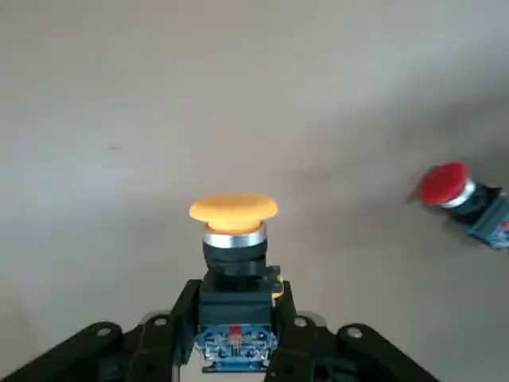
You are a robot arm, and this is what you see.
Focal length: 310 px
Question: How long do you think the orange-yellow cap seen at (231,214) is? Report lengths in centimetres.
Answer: 3.7 cm

